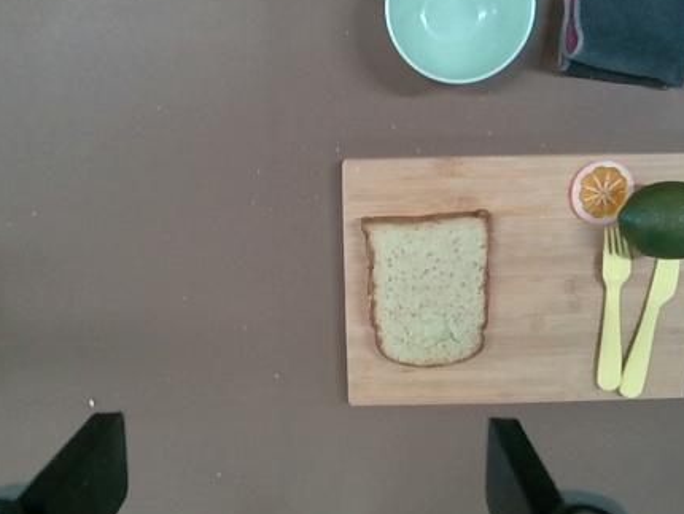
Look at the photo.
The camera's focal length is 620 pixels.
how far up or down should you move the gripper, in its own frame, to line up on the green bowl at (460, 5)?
Up 7.5 inches.
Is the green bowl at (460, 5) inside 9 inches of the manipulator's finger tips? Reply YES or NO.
NO.
